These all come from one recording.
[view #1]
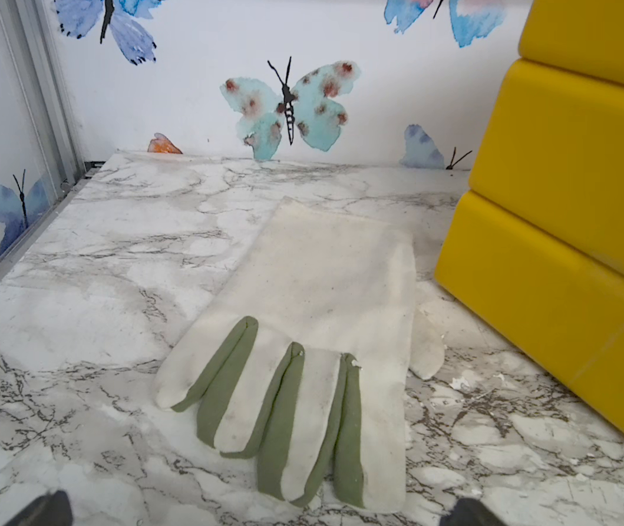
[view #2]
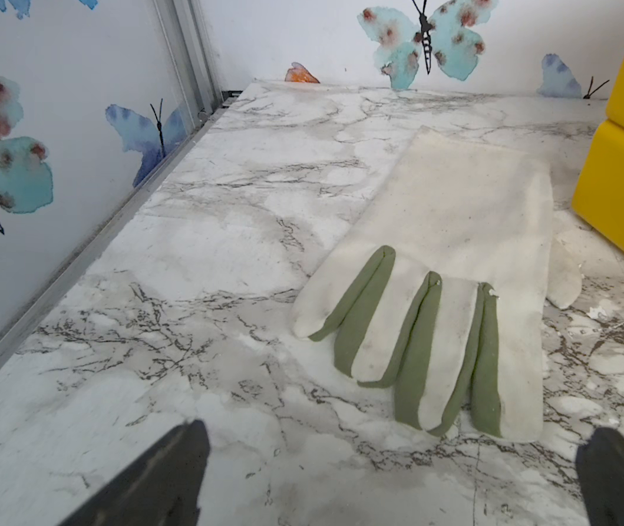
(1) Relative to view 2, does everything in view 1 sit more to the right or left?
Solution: left
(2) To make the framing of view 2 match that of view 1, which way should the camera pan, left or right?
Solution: right
